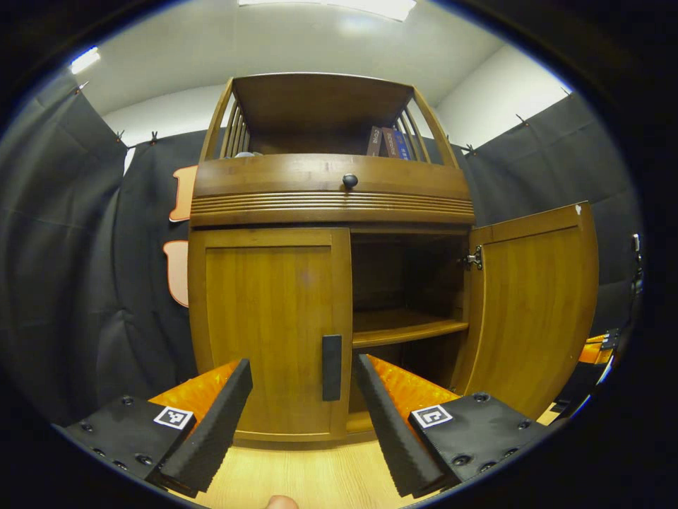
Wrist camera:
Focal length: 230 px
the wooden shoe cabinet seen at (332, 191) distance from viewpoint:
0.374 m
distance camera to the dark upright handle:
0.337 m
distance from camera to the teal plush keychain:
not found
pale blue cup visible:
N
